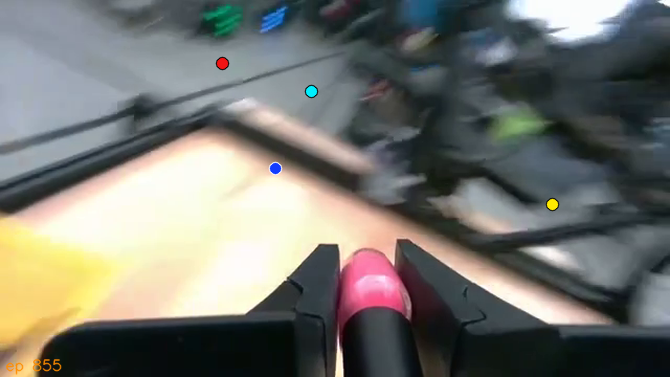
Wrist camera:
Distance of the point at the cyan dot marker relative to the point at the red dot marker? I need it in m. About 1.071 m.
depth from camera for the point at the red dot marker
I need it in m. About 3.682 m.
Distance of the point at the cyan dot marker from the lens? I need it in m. About 4.179 m.
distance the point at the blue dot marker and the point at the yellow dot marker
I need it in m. About 0.654 m.
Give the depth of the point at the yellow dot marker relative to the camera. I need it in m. About 0.786 m.
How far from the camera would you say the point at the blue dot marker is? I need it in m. About 0.529 m.
